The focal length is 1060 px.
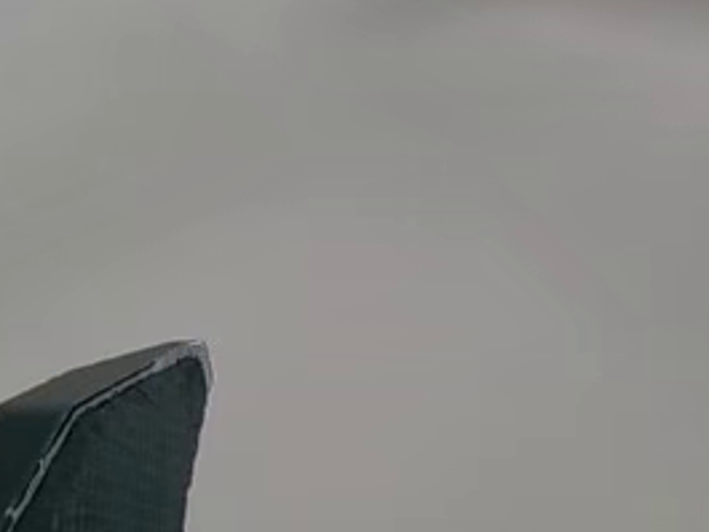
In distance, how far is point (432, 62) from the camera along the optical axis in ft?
0.984

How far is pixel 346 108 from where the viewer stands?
0.928 ft

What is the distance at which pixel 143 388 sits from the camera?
8.7 centimetres

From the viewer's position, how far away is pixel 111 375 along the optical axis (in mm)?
87

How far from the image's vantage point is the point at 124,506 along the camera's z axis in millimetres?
82

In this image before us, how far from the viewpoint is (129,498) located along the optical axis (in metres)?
0.083

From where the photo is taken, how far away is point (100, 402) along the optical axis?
8.0cm
